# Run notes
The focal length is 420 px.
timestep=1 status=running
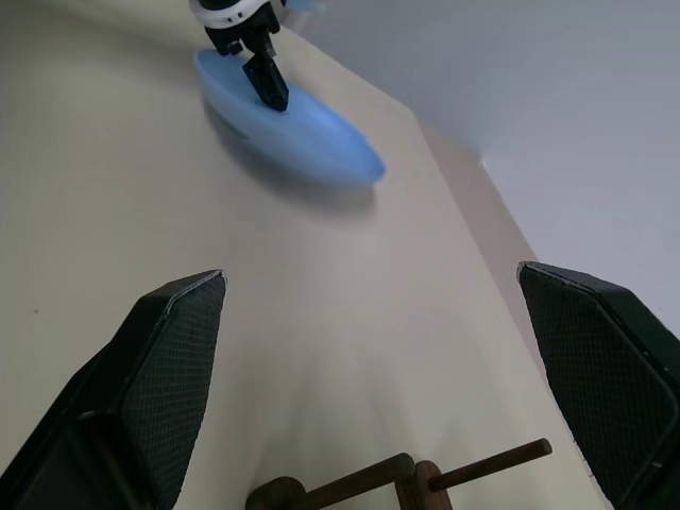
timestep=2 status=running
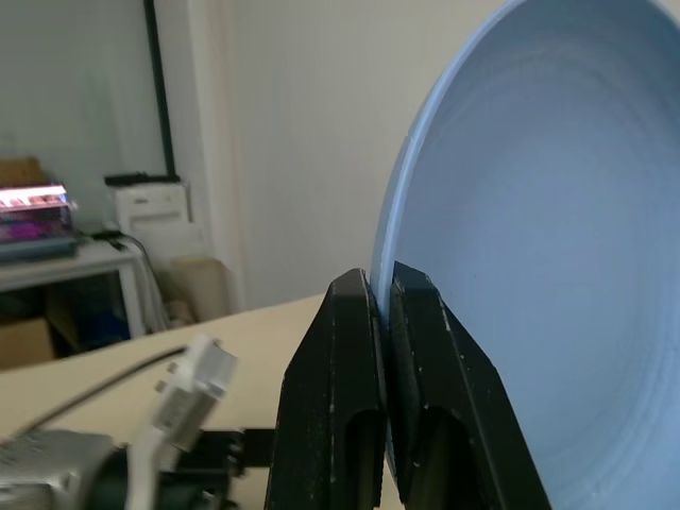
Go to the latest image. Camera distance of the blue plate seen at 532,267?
About 0.135 meters.

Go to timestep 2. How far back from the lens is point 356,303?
About 0.075 meters.

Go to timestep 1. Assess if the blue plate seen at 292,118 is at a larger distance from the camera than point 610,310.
Yes.

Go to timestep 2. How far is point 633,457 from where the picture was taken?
About 0.153 meters.

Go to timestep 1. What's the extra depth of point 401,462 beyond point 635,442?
About 0.083 meters.

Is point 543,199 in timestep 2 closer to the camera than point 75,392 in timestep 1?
No.

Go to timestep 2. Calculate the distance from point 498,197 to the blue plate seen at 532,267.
About 0.027 meters.

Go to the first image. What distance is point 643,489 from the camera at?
About 0.062 meters.

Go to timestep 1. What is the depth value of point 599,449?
About 0.071 meters.

